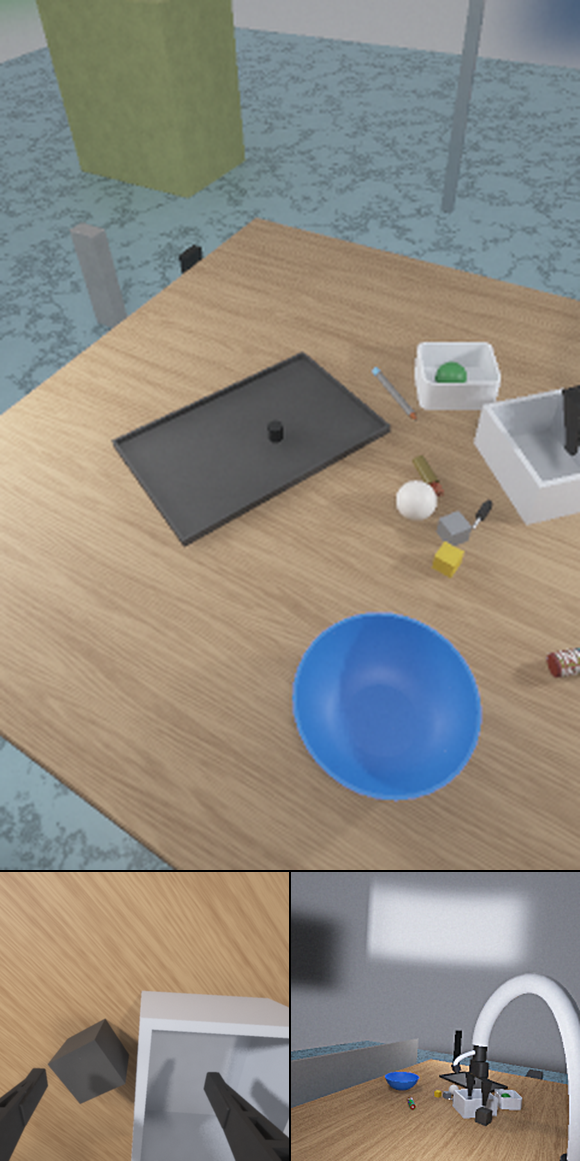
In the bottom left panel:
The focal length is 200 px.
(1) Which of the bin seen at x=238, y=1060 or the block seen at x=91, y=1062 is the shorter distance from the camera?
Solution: block
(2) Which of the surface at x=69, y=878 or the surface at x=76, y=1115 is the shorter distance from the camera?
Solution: surface at x=69, y=878
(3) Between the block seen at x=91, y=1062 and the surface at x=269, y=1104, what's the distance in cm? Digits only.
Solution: 13.0
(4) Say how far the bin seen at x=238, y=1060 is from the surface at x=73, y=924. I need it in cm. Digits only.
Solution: 17.7
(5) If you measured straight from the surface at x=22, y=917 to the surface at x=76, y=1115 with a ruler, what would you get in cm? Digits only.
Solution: 19.0
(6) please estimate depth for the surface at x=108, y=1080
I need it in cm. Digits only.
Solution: 14.6
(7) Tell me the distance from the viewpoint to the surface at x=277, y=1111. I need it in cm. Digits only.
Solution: 14.0
